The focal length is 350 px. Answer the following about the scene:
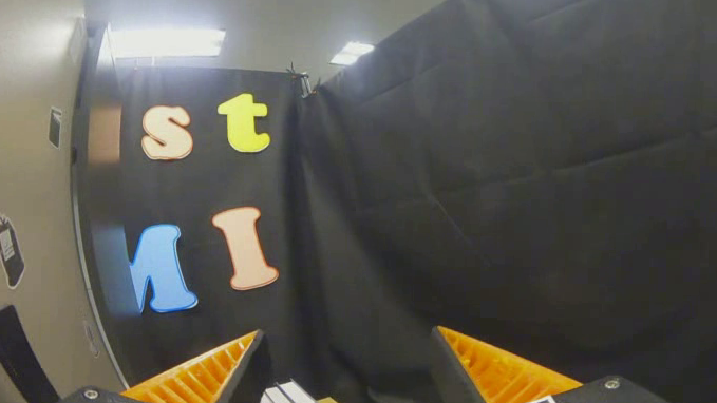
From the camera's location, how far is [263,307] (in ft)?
3.714

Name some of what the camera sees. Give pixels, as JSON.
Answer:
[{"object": "black handle", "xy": [13, 359]}]

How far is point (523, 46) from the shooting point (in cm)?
64.4

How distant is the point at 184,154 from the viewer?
3.770 ft

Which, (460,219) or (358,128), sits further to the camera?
(358,128)

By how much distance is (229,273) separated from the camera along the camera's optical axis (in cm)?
110.6

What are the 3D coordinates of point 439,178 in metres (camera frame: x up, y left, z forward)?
(0.067, -0.213, 0.886)

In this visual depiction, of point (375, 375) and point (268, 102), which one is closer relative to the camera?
point (375, 375)

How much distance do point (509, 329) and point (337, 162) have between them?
2.939 feet

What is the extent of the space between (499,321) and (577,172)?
0.430 m

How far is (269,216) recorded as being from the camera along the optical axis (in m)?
1.276

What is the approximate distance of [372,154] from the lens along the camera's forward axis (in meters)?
1.129

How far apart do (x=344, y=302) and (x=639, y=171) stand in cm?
102.4

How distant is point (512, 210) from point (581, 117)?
27.5 cm

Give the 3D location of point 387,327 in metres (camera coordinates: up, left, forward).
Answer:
(-0.479, -0.095, 1.074)

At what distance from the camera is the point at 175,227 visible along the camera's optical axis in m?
1.033

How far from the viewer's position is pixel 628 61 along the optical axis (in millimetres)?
448

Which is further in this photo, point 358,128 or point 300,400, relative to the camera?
point 358,128
